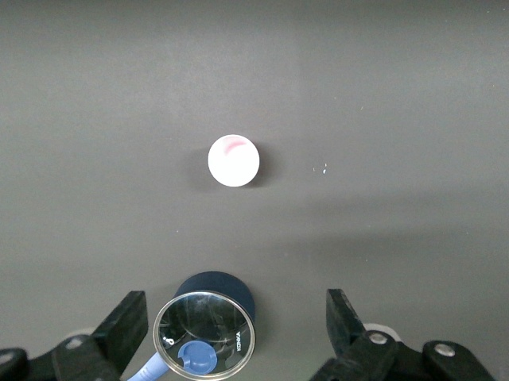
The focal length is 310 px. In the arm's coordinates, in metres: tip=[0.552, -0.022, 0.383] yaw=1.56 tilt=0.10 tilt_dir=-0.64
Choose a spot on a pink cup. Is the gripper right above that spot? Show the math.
Pink cup: pixel (232, 161)
Where the gripper would land: (264, 192)
Gap right in the image: about -0.052 m
Gap up in the image: about 0.056 m
Image right, in the arm's axes = (cos(yaw), sin(yaw)) = (cos(1.56), sin(1.56)) = (0.011, 1.000)
Image up, in the arm's axes = (-sin(yaw), cos(yaw)) = (-1.000, 0.011)
Move = gap right * image right + gap up * image up = -0.052 * (0.011, 1.000) + 0.056 * (-1.000, 0.011) = (-0.057, -0.051) m
Target = tip + move = (0.552, -0.022) + (-0.057, -0.051) = (0.495, -0.073) m
Length of the move = sqrt((-0.057)^2 + (-0.051)^2) = 0.076 m
Lined up (within 0.02 m)? 0.076 >= 0.02, so no
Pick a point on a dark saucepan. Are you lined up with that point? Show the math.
Dark saucepan: pixel (207, 333)
Where the gripper would land: (264, 192)
Gap right in the image: about -0.098 m
Gap up in the image: about -0.239 m
Image right, in the arm's axes = (cos(yaw), sin(yaw)) = (cos(1.56), sin(1.56)) = (0.011, 1.000)
Image up, in the arm's axes = (-sin(yaw), cos(yaw)) = (-1.000, 0.011)
Move = gap right * image right + gap up * image up = -0.098 * (0.011, 1.000) + (-0.239) * (-1.000, 0.011) = (0.238, -0.101) m
Target = tip + move = (0.552, -0.022) + (0.238, -0.101) = (0.790, -0.123) m
Length of the move = sqrt(0.238^2 + (-0.101)^2) = 0.259 m
Lined up (within 0.02 m)? 0.259 >= 0.02, so no
